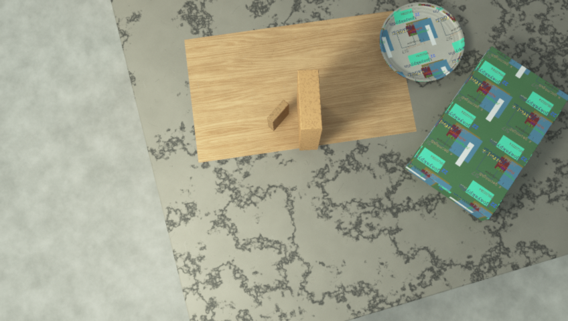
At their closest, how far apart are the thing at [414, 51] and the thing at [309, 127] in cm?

roughly 13.7 cm

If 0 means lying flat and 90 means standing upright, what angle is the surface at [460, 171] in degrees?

roughly 0 deg

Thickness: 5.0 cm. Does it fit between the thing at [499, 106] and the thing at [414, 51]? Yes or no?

no

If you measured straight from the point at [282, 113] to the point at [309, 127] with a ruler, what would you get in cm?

roughly 11.5 cm

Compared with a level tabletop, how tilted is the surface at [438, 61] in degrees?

roughly 0 deg

